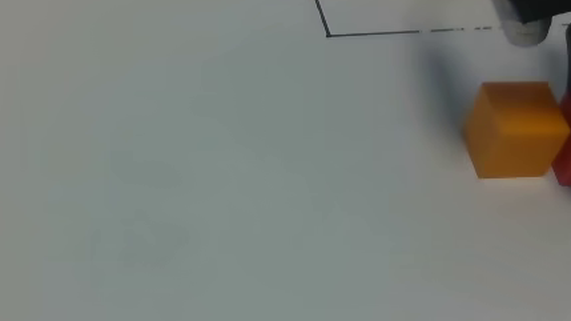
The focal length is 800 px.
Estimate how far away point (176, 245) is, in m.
0.435
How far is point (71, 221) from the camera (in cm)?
43.9
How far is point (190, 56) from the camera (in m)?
0.526
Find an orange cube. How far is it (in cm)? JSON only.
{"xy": [515, 131], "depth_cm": 45.5}
